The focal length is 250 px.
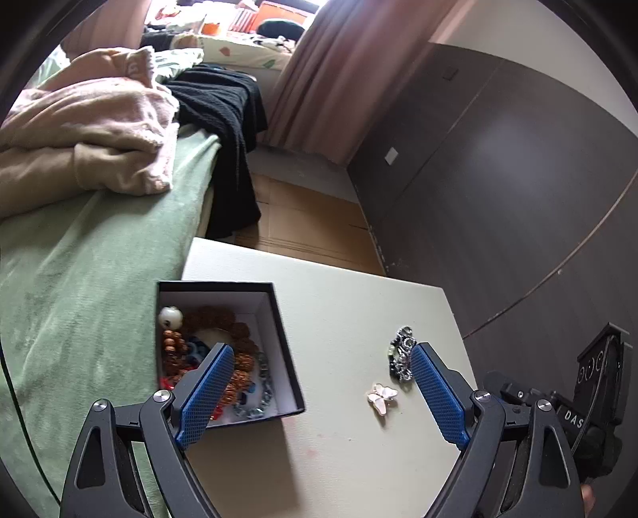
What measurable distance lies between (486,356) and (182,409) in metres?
0.799

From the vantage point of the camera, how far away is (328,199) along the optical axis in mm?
1318

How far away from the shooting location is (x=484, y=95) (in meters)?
0.634

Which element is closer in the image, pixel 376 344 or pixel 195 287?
pixel 195 287

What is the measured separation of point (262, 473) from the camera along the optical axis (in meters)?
0.157

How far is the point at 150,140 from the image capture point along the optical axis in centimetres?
25.8

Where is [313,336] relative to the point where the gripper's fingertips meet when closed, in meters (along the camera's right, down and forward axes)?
(-0.008, 0.031, 0.139)

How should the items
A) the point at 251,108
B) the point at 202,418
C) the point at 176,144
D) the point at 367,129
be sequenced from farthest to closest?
the point at 367,129 → the point at 251,108 → the point at 176,144 → the point at 202,418

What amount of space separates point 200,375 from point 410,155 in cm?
127.6

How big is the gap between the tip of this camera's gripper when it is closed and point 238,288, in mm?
104

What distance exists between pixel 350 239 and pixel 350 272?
848 mm

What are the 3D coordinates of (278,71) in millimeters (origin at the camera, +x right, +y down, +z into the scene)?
(-248, -1205, 1045)

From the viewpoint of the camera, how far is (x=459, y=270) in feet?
2.495

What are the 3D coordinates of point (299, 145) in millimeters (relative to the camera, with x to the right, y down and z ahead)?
(-140, -853, 1423)

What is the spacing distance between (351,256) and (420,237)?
32.3 cm

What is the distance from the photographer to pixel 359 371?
0.874 feet

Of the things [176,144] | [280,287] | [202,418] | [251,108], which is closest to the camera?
[202,418]

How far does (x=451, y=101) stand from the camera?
79.9 centimetres

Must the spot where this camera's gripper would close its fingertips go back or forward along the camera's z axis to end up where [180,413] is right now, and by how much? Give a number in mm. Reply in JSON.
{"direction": "back", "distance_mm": 69}

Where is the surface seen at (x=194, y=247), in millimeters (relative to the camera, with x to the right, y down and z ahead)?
(-150, -35, 264)

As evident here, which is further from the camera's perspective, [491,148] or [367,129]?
[367,129]

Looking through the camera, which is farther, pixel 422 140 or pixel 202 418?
pixel 422 140

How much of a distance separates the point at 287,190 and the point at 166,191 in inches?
37.91

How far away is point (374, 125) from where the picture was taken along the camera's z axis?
4.462ft

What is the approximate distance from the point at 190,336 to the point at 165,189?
0.790ft

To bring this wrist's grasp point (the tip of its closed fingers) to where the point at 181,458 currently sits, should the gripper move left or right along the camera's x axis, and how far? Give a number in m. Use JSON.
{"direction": "left", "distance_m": 0.039}

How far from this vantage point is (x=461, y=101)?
74.7 cm
